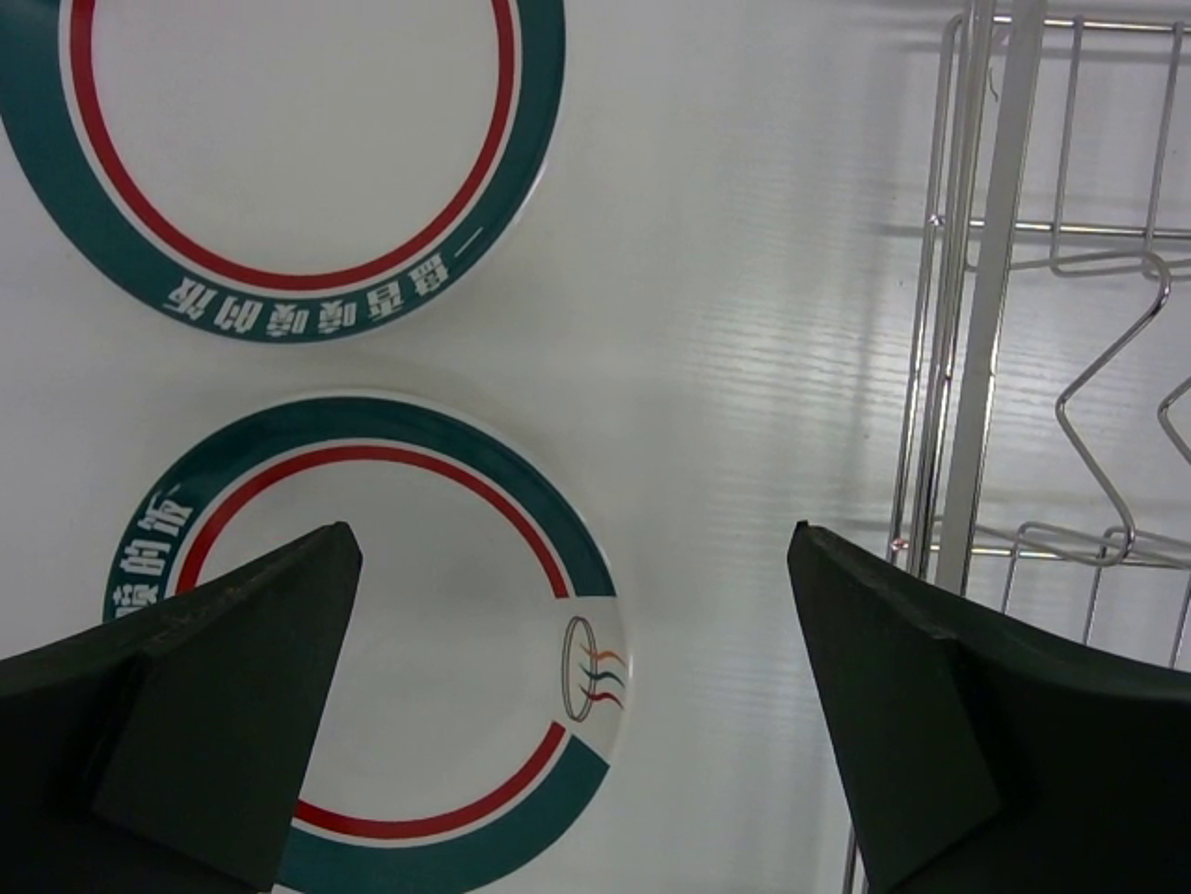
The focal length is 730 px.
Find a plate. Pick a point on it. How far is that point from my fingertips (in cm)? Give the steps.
Where the fingertips would meet: at (569, 538), depth: about 14.9 cm
Plate: at (469, 731), depth: about 28.6 cm
Forward = object depth - fingertip depth = 28.6 - 14.9 = 13.7 cm
Right of the fingertips: about -4.5 cm
Down from the fingertips: about 9.3 cm
Distance = sqrt(forward^2 + right^2 + down^2) = sqrt(13.7^2 + (-4.5)^2 + 9.3^2) = 17.2 cm
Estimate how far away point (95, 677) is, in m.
0.07
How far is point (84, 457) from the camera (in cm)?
28.2
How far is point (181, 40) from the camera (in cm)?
26.0
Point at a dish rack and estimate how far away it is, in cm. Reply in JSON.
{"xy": [953, 274], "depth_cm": 25.7}
